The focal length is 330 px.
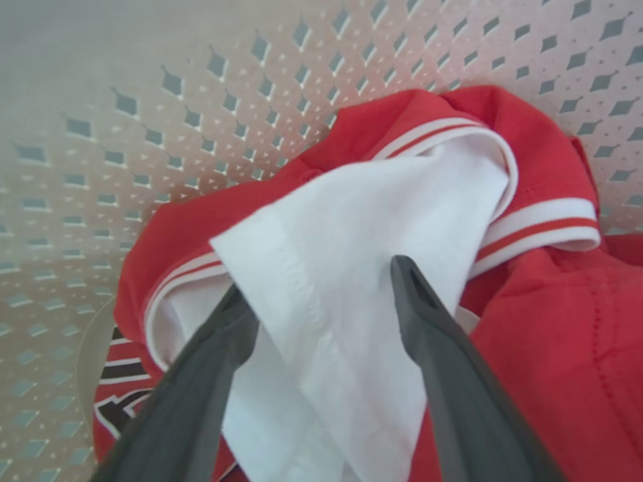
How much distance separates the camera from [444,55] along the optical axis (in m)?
0.137

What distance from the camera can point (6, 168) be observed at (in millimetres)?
83

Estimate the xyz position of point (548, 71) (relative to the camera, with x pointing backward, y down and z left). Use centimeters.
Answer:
(-13.5, -7.3, -9.7)

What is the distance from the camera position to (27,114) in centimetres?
7.6

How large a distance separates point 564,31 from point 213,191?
0.508ft

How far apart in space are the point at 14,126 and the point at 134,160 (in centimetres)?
3.6

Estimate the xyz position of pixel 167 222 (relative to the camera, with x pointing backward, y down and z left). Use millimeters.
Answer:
(-134, -7, 63)

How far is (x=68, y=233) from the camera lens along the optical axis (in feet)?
0.382

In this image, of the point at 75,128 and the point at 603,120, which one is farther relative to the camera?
the point at 603,120

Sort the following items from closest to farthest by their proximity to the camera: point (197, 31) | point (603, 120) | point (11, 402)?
point (197, 31) < point (11, 402) < point (603, 120)

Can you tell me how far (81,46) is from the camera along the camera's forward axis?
0.071 metres

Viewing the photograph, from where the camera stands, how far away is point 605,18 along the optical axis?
0.110m

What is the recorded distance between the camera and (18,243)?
10.3 cm

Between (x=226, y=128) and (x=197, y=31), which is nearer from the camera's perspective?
(x=197, y=31)

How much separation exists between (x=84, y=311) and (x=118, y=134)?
90 mm

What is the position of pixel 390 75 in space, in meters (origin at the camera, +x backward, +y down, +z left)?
(-0.139, -0.070, -0.030)

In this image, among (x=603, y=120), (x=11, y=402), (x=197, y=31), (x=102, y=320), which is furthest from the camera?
(x=102, y=320)

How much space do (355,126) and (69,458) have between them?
0.604ft

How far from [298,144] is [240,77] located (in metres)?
0.051

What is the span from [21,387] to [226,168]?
0.116 m

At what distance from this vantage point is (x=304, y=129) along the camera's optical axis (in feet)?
0.484

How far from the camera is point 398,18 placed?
113 mm

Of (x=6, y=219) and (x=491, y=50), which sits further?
(x=491, y=50)
